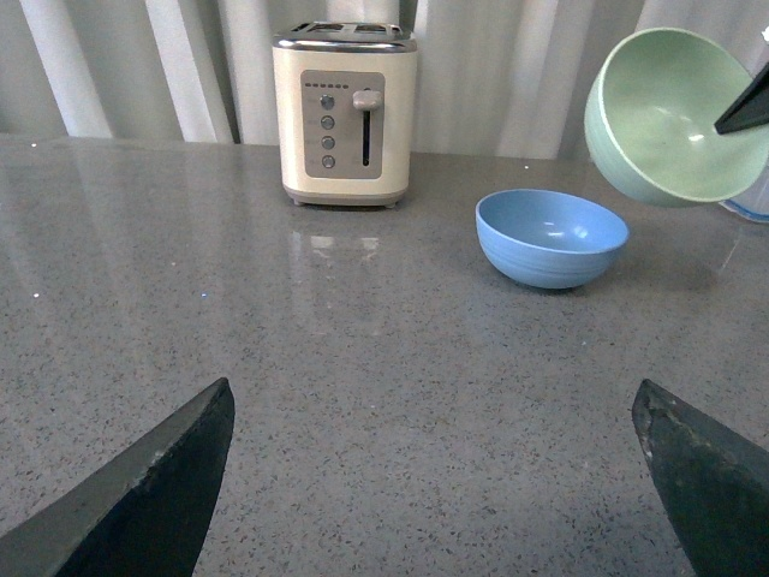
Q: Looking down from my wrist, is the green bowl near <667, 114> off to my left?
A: no
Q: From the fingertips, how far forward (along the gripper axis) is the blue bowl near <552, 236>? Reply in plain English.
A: Still 37.2 centimetres.
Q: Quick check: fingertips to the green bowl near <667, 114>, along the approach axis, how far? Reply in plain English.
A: About 34.7 centimetres along the axis.
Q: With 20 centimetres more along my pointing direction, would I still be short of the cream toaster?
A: yes
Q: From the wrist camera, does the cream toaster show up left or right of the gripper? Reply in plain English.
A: That's left.
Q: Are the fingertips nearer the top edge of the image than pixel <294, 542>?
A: Yes.
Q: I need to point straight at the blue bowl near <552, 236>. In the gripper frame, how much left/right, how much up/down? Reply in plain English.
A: Go 16.2 centimetres to the right and 12.1 centimetres down.
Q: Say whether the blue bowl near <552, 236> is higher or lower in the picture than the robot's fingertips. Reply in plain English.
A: In the picture, the blue bowl near <552, 236> appears higher than the robot's fingertips.
